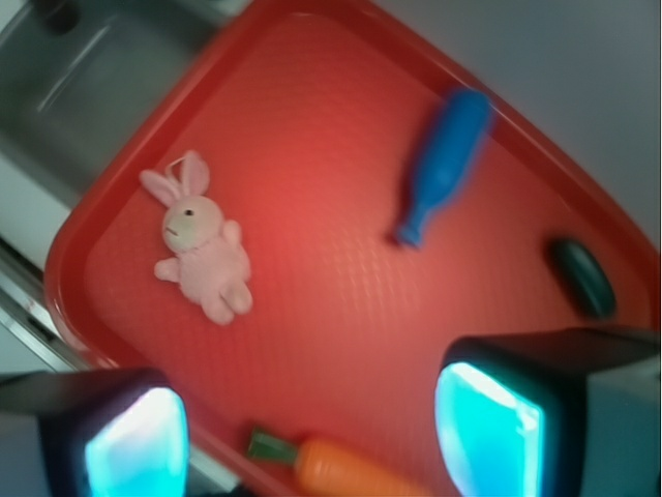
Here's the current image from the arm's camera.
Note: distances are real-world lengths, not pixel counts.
- straight-line distance the point at (380, 256) to the point at (309, 375): 0.088 metres
- spatial distance the point at (214, 252) to the point at (383, 124): 0.142 metres
- the point at (398, 224) distance to camera: 0.227 metres
- distance from camera to the point at (338, 335): 0.218 metres
- farther item, the point at (506, 105) vs the point at (214, 252): The point at (506, 105)
